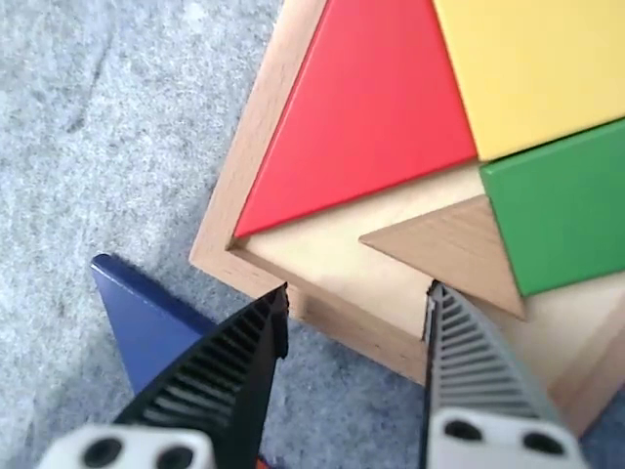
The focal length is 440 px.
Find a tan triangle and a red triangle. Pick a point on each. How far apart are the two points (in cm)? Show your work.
Tan triangle: pixel (454, 252), depth ≈ 11.5 cm
Red triangle: pixel (366, 108), depth ≈ 11.1 cm
Gap across the image ≈ 4.3 cm
Depth gap = 11.5 - 11.1 = 0.4 cm
Straight-line distance = √(gap across the image² + depth gap²) = √(4.3² + 0.4²) = 4.3 cm
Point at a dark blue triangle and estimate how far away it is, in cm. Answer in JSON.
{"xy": [147, 317], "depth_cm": 13.9}
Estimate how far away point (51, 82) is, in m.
0.137
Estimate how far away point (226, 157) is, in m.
0.132
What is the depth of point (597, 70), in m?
0.098
